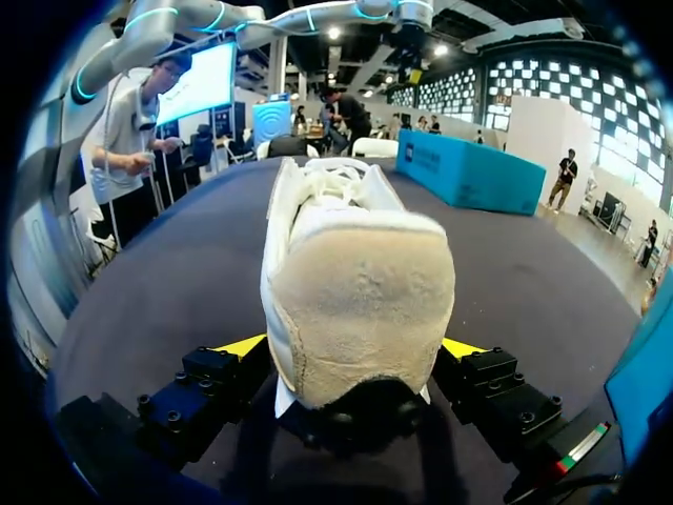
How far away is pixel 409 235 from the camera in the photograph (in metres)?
0.051

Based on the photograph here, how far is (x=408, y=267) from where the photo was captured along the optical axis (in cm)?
5.2

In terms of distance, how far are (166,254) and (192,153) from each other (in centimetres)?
340.2

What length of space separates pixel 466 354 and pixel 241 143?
16.397ft

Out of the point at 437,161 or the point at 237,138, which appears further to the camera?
the point at 237,138

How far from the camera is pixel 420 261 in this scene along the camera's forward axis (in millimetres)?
52

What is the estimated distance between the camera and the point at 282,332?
0.058 meters

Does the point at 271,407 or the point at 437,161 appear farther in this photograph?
the point at 437,161

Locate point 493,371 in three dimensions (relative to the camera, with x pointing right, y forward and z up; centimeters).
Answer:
(5.1, 5.9, -4.0)

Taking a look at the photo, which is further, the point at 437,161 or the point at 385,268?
the point at 437,161

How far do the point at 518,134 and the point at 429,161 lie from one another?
590.8 centimetres

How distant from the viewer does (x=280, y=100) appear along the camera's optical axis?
2.520 metres

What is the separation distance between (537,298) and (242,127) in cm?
539.1

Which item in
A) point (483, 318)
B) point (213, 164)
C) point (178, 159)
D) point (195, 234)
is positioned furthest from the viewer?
point (213, 164)

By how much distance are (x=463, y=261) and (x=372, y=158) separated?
28.41 inches

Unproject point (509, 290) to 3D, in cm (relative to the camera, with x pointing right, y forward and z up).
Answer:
(18.1, 20.5, -3.7)

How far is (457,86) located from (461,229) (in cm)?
749.0

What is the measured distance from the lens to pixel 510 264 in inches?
9.81

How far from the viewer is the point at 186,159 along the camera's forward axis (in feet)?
7.751

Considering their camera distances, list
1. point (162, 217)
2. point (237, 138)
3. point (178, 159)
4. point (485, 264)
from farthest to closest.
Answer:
point (237, 138)
point (178, 159)
point (162, 217)
point (485, 264)

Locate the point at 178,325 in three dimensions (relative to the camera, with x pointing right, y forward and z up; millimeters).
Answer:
(-155, 147, -60)

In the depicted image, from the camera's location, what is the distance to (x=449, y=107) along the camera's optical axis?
5.235m

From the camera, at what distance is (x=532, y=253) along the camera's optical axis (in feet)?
0.915
